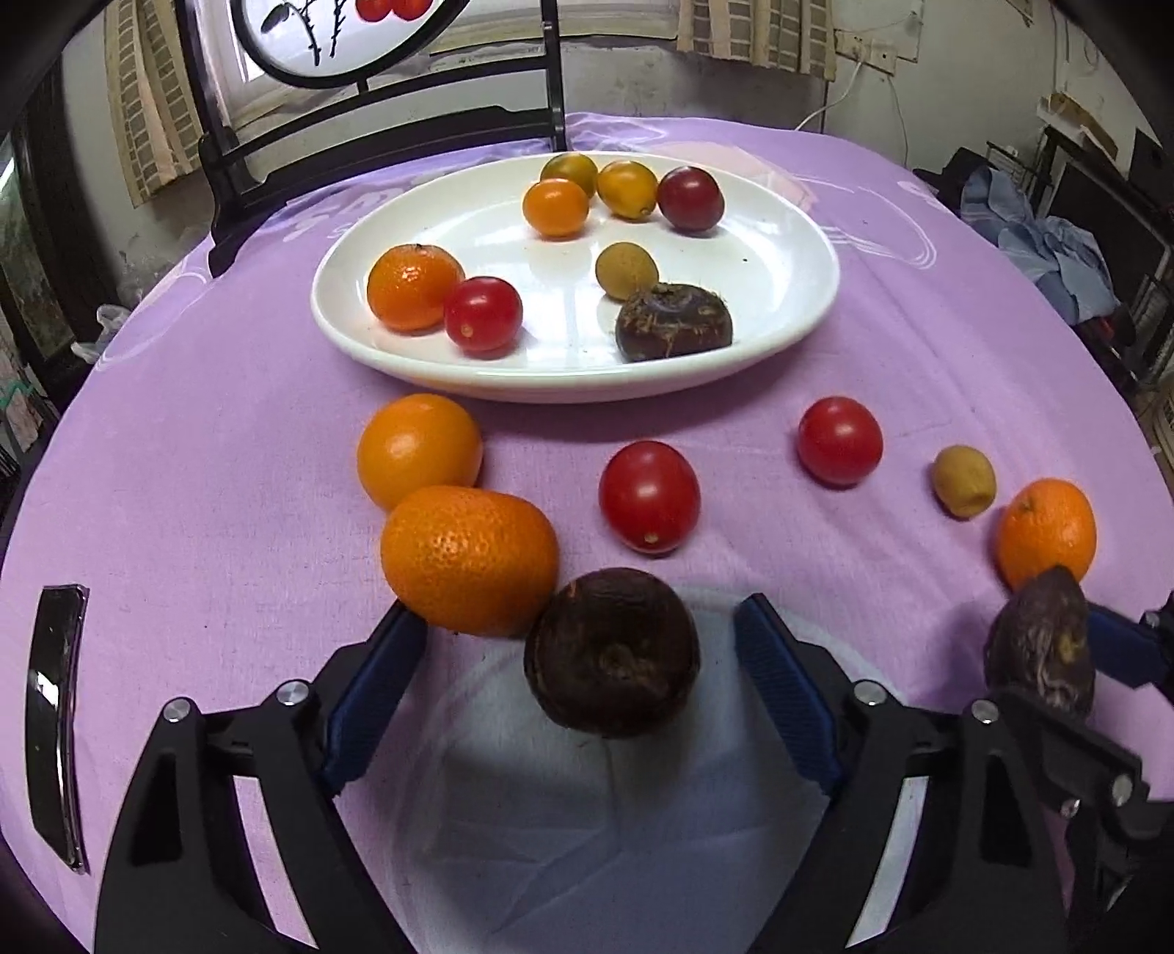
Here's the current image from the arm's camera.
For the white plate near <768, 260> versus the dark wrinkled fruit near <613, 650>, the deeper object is the white plate.
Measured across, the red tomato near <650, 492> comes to 2.7 cm.
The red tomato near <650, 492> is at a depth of 11.3 cm.
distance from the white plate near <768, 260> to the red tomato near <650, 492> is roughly 17.4 cm
